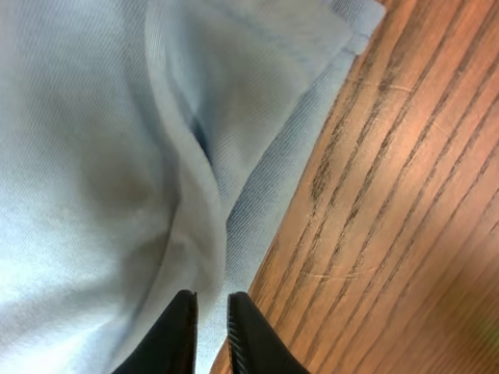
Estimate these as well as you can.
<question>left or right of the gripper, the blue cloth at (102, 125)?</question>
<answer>left</answer>
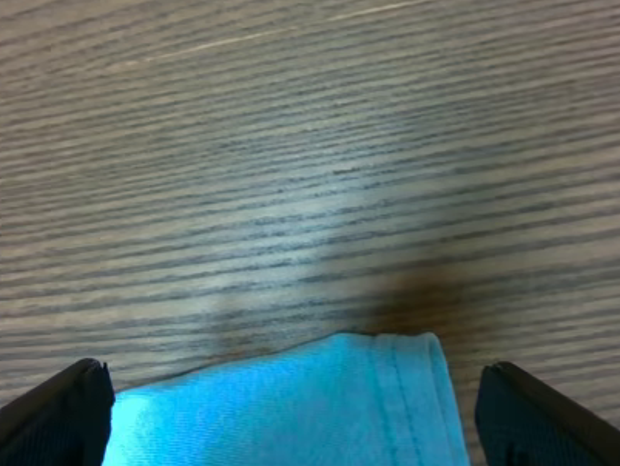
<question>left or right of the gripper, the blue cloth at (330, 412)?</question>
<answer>right</answer>
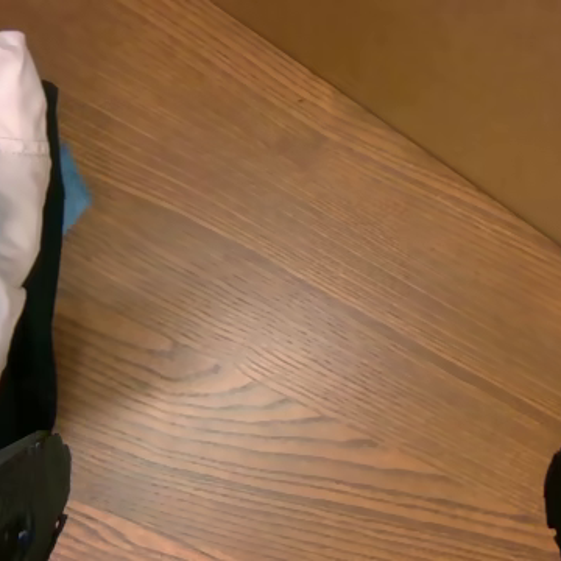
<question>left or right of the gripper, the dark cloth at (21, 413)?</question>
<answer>left</answer>
